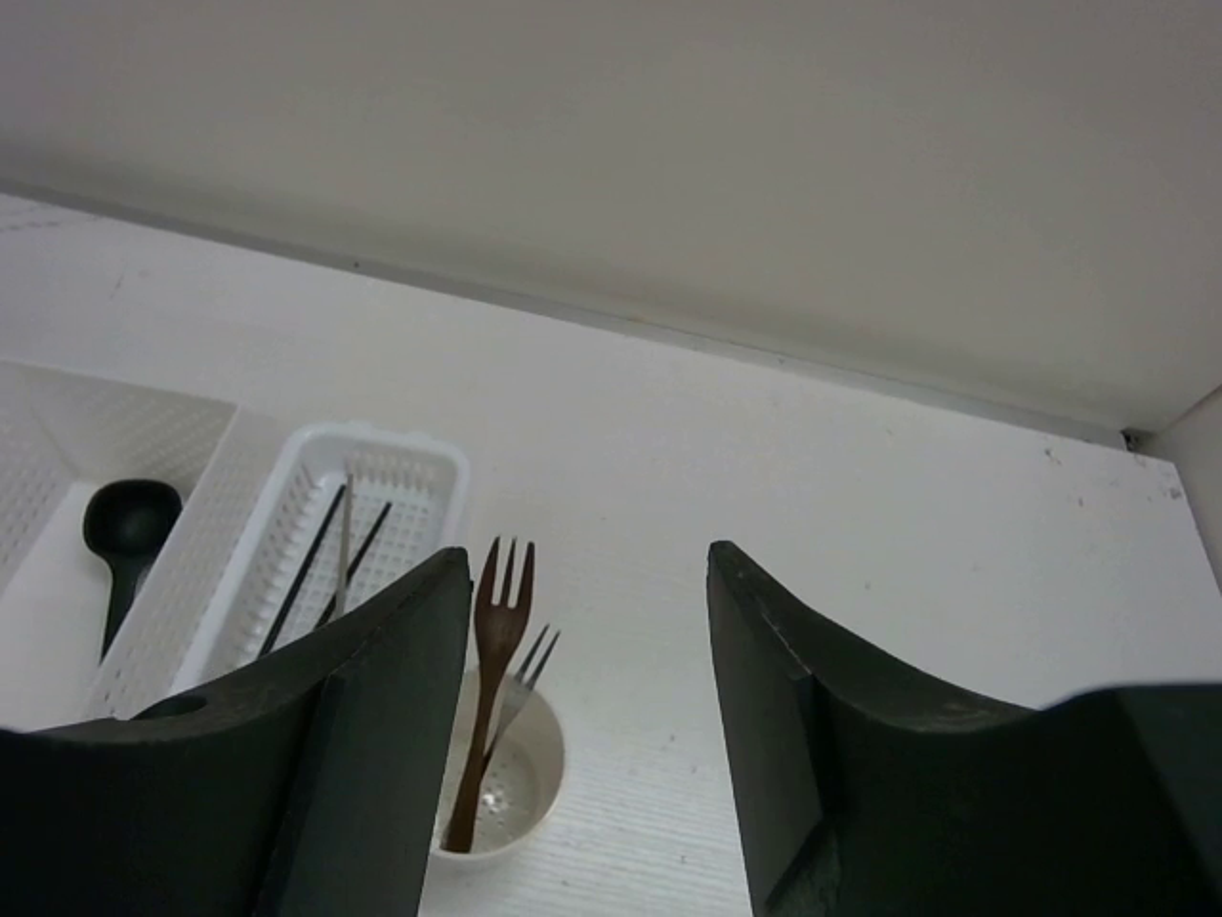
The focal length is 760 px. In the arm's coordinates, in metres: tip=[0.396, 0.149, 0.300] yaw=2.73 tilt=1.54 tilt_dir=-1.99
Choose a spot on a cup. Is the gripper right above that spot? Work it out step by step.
Cup: pixel (506, 851)
Spot straight below the gripper: (519, 850)
Offset right in the image ≈ -0.007 m
Offset up in the image ≈ -0.016 m
Image right, in the arm's axes = (cos(yaw), sin(yaw)) = (cos(2.73), sin(2.73)) = (-0.916, 0.400)
Image up, in the arm's axes = (-sin(yaw), cos(yaw)) = (-0.400, -0.916)
Move = offset right × image right + offset up × image up = -0.007 × (-0.916, 0.400) + (-0.016) × (-0.400, -0.916) = (0.013, 0.012) m
New position = tip + move = (0.396, 0.149) + (0.013, 0.012) = (0.409, 0.161) m
Length of the move = √(0.013² + 0.012²) = 0.018 m
Lined up (within 0.02 m)? 0.018 < 0.02, so yes
